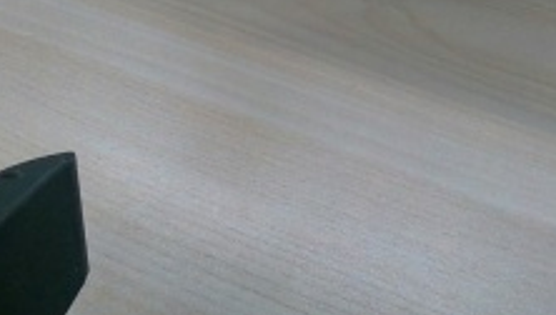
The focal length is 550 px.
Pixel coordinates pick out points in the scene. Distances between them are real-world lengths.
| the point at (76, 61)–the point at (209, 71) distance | 5.5 cm |
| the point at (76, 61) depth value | 22.2 cm |
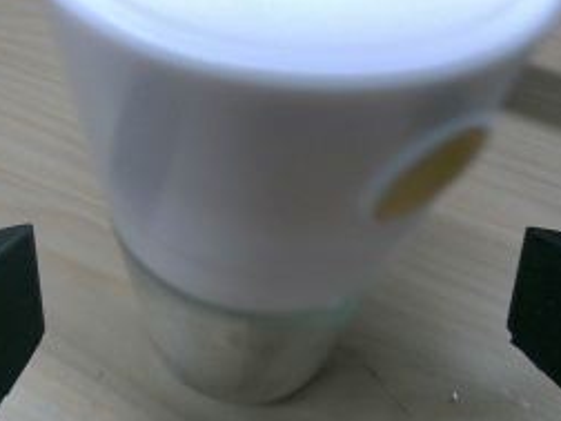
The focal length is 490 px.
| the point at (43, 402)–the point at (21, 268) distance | 11.0 cm |
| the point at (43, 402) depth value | 16.3 cm |
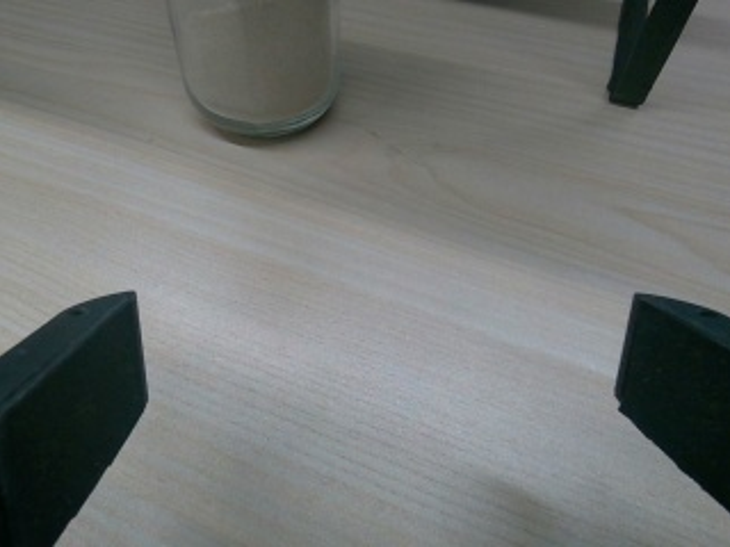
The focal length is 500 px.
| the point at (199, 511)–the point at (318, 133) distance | 19.6 cm |
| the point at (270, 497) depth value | 14.7 cm |
